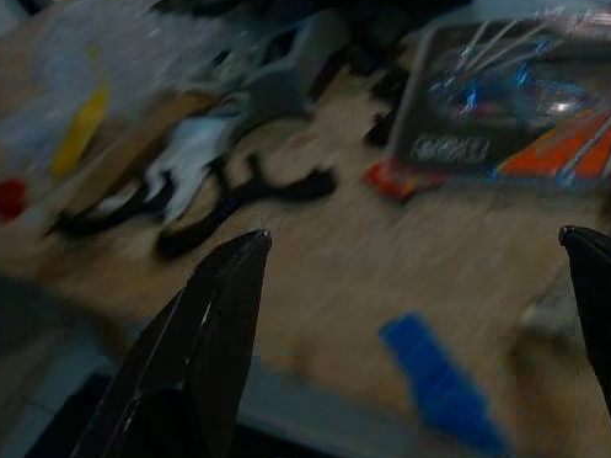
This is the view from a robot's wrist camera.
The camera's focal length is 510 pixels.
<question>How broad is the small blue scrap?</question>
<answer>0.7 in.</answer>
<question>How far off is the small blue scrap from whoever took this picture?</question>
<answer>6.3 in.</answer>
<question>What is the maximum extent of the small blue scrap?</question>
<answer>1.9 in.</answer>
